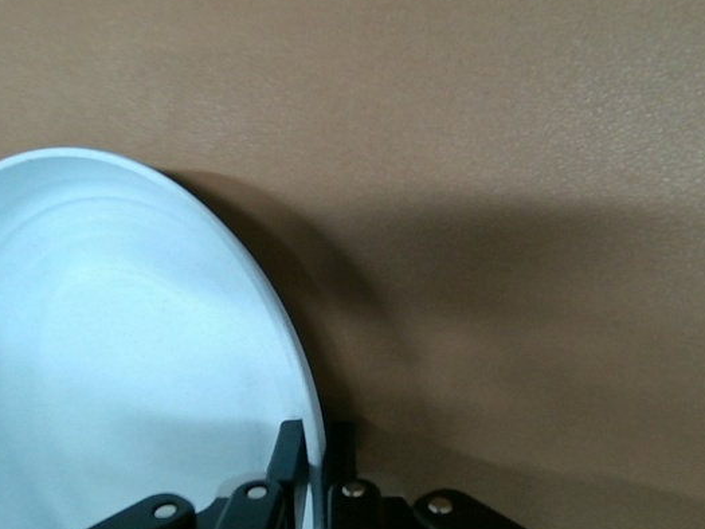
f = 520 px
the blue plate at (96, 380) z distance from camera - 19.6 centimetres
